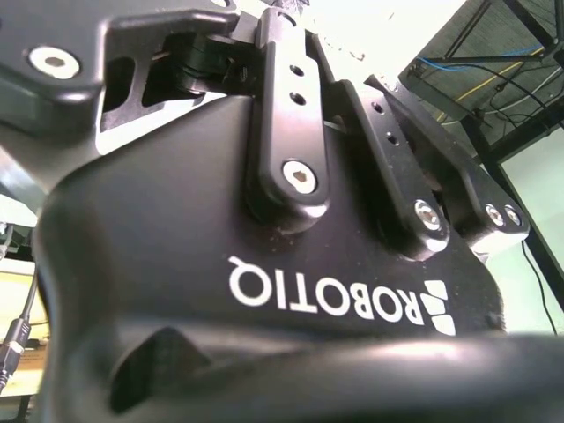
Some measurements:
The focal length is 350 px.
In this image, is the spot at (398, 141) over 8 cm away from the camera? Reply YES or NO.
YES
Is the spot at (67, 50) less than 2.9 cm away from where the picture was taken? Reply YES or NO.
NO
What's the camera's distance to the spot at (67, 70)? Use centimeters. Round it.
7 cm
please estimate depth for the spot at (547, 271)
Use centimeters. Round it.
122 cm
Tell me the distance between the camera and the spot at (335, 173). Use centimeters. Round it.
10 cm
